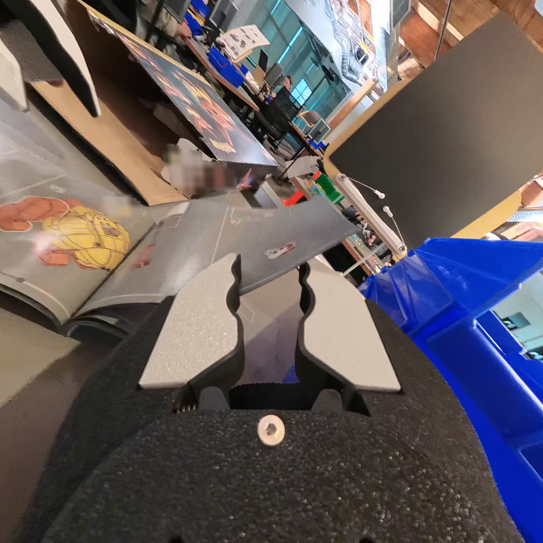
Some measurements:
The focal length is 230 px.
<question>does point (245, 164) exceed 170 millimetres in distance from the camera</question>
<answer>yes</answer>
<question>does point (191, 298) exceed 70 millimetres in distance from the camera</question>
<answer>yes</answer>
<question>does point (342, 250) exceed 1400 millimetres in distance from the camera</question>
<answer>yes</answer>
